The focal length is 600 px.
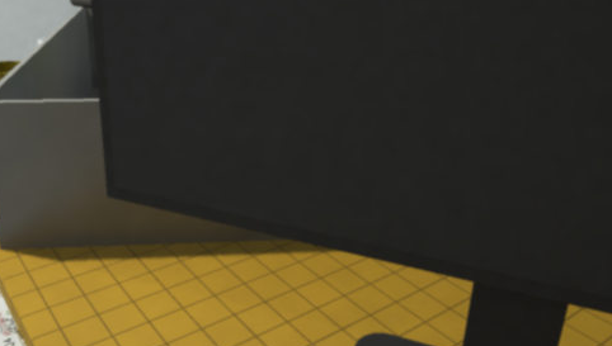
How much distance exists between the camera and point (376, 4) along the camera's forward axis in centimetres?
34.3

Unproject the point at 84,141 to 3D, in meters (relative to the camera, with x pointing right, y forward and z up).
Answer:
(-0.229, 0.595, 0.032)

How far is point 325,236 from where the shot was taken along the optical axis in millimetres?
416

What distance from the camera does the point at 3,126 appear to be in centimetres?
57.3

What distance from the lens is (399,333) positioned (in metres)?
0.555

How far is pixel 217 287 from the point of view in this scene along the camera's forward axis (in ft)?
1.961

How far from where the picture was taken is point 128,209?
0.637 metres

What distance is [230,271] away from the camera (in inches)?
24.51

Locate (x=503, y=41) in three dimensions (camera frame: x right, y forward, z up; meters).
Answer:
(0.106, 0.331, 0.072)

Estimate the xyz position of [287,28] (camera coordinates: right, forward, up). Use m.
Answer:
(-0.012, 0.365, 0.090)

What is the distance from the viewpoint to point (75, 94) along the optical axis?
0.994 m

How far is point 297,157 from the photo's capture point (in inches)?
15.69
